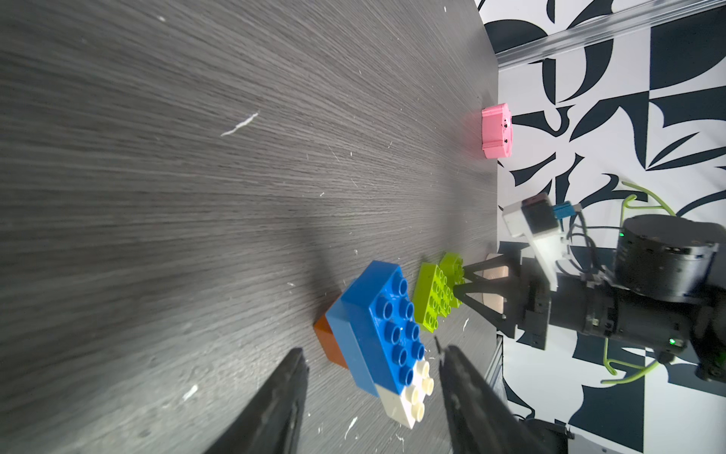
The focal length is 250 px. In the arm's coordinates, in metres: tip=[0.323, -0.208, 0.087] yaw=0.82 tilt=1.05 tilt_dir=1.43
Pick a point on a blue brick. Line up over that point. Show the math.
Blue brick: at (376, 303)
Going straight down, the gripper lands at: (262, 323)
Offset right in the image ~ 0.027 m
Offset up in the image ~ 0.013 m
Image right, in the arm's axes = (cos(yaw), sin(yaw)) = (cos(0.82), sin(0.82)) = (0.682, 0.731)
Image up, in the arm's axes = (-sin(yaw), cos(yaw)) = (-0.731, 0.682)
Move = offset right * image right + offset up * image up = 0.027 * (0.682, 0.731) + 0.013 * (-0.731, 0.682) = (0.009, 0.029) m
Goal = tip + move = (0.323, -0.208) + (0.009, 0.029) = (0.332, -0.179) m
Distance to move = sqrt(0.009**2 + 0.029**2) = 0.030 m
Lined up before moving (within 0.02 m)? 0.030 >= 0.02, so no
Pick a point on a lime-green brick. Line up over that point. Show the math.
Lime-green brick: at (432, 294)
Going straight down, the gripper lands at: (262, 323)
Offset right in the image ~ 0.188 m
Offset up in the image ~ -0.017 m (measured parallel to the ground, though from here the point appears above the landing spot)
Image right, in the arm's axes = (cos(yaw), sin(yaw)) = (cos(0.82), sin(0.82)) = (0.682, 0.731)
Image up, in the arm's axes = (-sin(yaw), cos(yaw)) = (-0.731, 0.682)
Move = offset right * image right + offset up * image up = 0.188 * (0.682, 0.731) + (-0.017) * (-0.731, 0.682) = (0.141, 0.126) m
Goal = tip + move = (0.323, -0.208) + (0.141, 0.126) = (0.464, -0.082) m
Distance to move = sqrt(0.141**2 + 0.126**2) = 0.189 m
Lined up before moving (within 0.02 m)? 0.189 >= 0.02, so no
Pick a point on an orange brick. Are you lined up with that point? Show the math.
Orange brick: at (323, 333)
Going straight down, the gripper lands at: (262, 323)
Offset right in the image ~ 0.038 m
Offset up in the image ~ -0.014 m
Image right, in the arm's axes = (cos(yaw), sin(yaw)) = (cos(0.82), sin(0.82)) = (0.682, 0.731)
Image up, in the arm's axes = (-sin(yaw), cos(yaw)) = (-0.731, 0.682)
Move = offset right * image right + offset up * image up = 0.038 * (0.682, 0.731) + (-0.014) * (-0.731, 0.682) = (0.036, 0.018) m
Goal = tip + move = (0.323, -0.208) + (0.036, 0.018) = (0.359, -0.190) m
Distance to move = sqrt(0.036**2 + 0.018**2) = 0.040 m
Lined up (within 0.02 m)? 0.040 >= 0.02, so no
